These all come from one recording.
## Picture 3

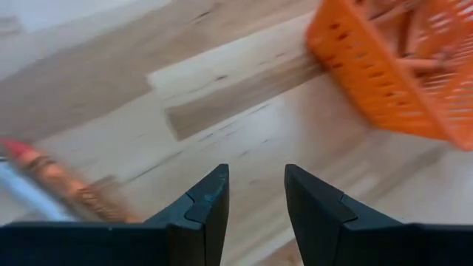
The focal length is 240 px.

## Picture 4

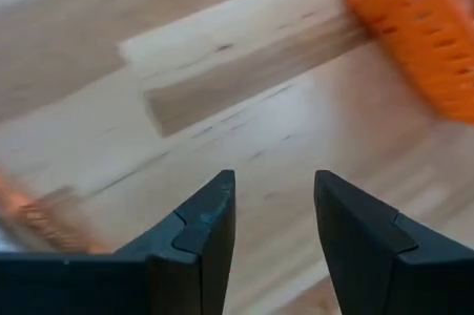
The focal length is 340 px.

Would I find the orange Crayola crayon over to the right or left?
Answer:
Left.
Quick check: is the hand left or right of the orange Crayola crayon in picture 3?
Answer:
Right.
